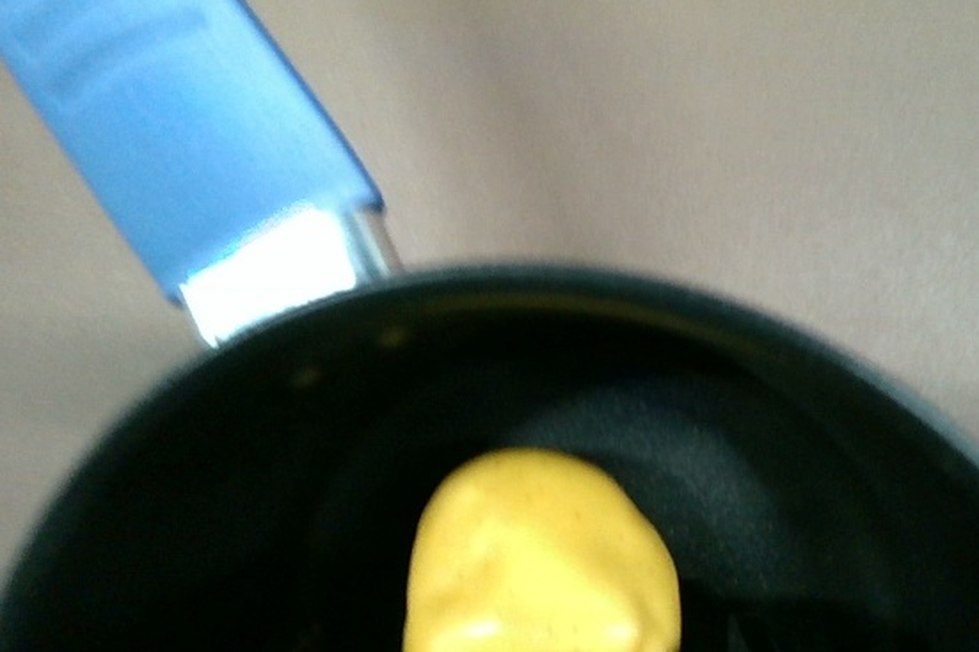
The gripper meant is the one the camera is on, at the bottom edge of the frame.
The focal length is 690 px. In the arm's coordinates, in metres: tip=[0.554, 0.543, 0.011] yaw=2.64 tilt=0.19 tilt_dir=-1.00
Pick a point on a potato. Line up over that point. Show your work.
Potato: at (537, 610)
Where the gripper would land: (527, 629)
Offset right in the image: about 0.011 m
Offset up in the image: about 0.020 m
Image right, in the arm's axes = (cos(yaw), sin(yaw)) = (cos(2.64), sin(2.64)) = (-0.877, 0.481)
Image up, in the arm's axes = (-sin(yaw), cos(yaw)) = (-0.481, -0.877)
Move = offset right * image right + offset up * image up = 0.011 * (-0.877, 0.481) + 0.020 * (-0.481, -0.877) = (-0.019, -0.012) m
Goal = tip + move = (0.554, 0.543) + (-0.019, -0.012) = (0.535, 0.531) m
Distance to move = sqrt((-0.019)^2 + (-0.012)^2) = 0.022 m
Lined up already (within 0.02 m)? 0.022 >= 0.02, so no
